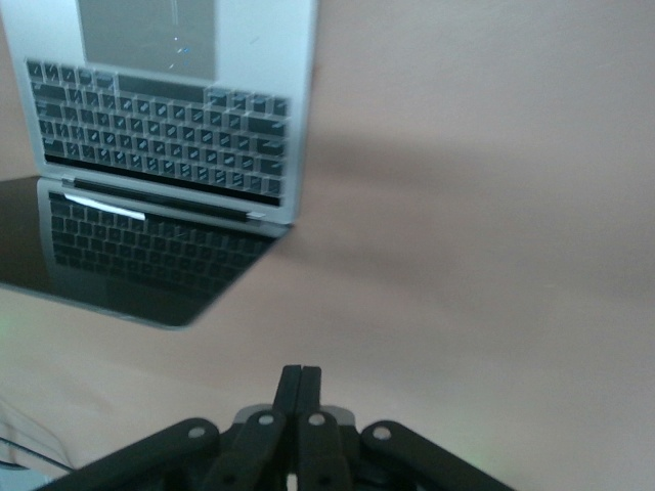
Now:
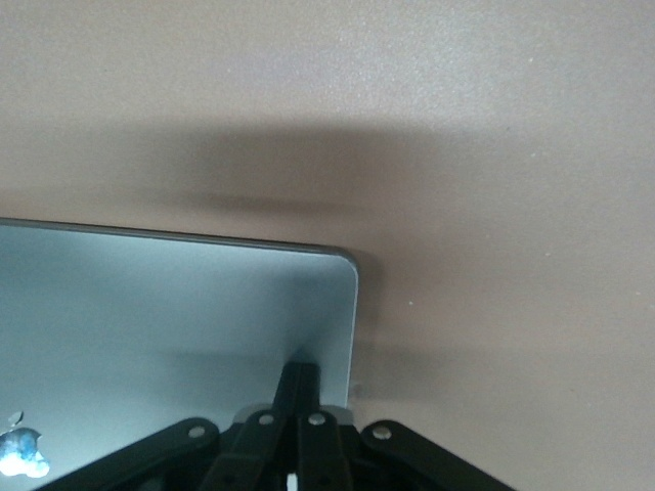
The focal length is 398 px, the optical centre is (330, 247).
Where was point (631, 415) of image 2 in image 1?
[449, 85]
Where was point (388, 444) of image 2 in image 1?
on the gripper
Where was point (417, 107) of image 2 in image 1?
out of view
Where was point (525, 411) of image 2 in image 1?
[396, 82]
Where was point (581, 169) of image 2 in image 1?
out of view
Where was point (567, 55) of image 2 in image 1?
out of view
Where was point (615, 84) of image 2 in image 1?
out of view
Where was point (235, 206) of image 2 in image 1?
out of view
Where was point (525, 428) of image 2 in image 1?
[397, 93]
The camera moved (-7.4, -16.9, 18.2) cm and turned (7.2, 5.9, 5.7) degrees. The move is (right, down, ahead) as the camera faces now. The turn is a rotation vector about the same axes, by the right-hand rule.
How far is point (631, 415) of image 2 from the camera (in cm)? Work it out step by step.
Match in image 1: (449, 85)
Lens distortion: small
Corrected for the turn = (449, 85) rotated by (-7.2, -5.9, -5.7) degrees = (388, 135)
Disparity in y = 135 - 415 = -280 px
Pixels from centre = 135 - 247 = -112 px
Depth = (focal length × move down - pixels from centre × move ahead) / disparity = (398 × (-16.9) - (-112) × 18.2) / (-280) = (-6726.2 - (-2038.4)) / (-280) = -4687.8 / (-280) = 16.7 cm
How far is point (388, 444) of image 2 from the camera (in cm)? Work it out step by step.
Match in image 1: it moves with the camera, so can't triangulate
Estimated depth ≈ 10.4 cm
